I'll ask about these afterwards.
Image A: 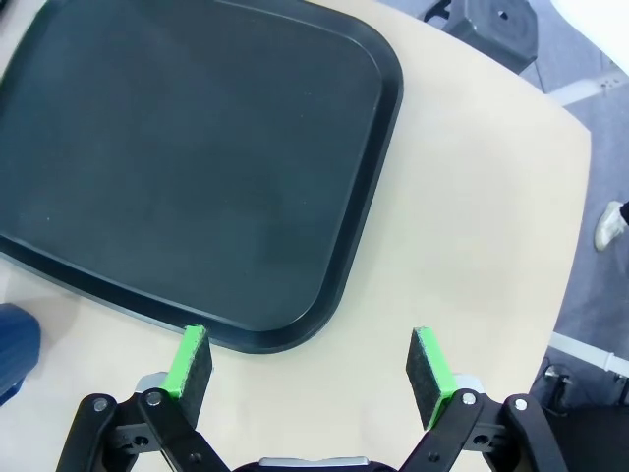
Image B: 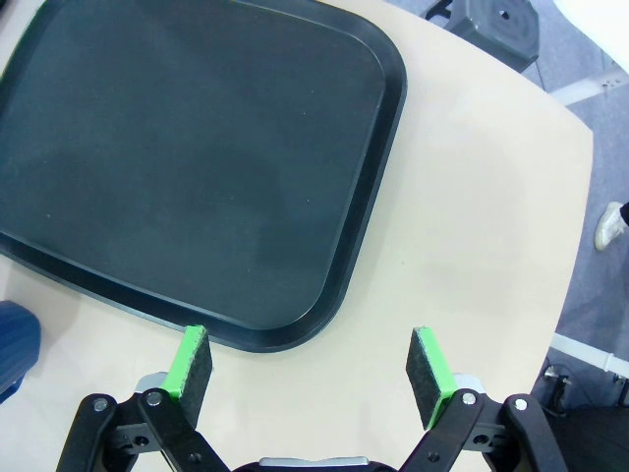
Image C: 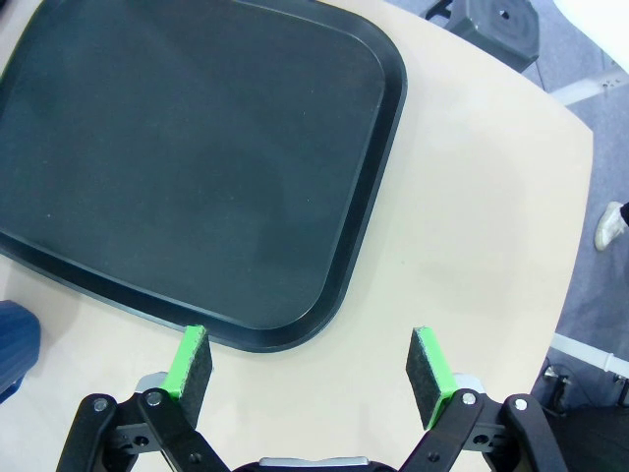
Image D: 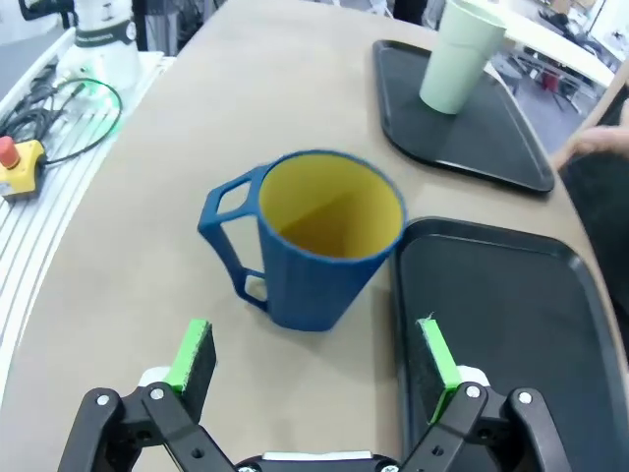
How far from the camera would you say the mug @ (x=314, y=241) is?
~25.2 cm.
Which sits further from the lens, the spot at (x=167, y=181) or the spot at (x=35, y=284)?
The spot at (x=35, y=284).
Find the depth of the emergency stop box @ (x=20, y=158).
~39.5 cm.
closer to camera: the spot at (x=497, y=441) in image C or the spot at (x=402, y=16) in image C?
The spot at (x=497, y=441) in image C.
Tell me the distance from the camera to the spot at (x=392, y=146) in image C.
~26.5 cm.
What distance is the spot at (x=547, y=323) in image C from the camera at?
~29.5 cm.
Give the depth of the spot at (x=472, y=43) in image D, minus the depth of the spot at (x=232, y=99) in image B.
12.0 cm.
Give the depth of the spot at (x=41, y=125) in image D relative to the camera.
~46.9 cm.
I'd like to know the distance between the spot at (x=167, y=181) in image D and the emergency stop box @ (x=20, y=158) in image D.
~32.7 cm.
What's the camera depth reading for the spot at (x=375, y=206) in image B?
~26.5 cm.
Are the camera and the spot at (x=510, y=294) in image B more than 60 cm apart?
No.
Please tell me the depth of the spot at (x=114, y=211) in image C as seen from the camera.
~23.3 cm.
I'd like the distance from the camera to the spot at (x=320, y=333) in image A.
~26.5 cm.
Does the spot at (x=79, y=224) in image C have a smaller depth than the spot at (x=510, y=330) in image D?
Yes.
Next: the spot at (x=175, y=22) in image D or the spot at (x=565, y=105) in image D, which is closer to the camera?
The spot at (x=175, y=22) in image D.
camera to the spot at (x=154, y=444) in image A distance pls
~8.5 cm.
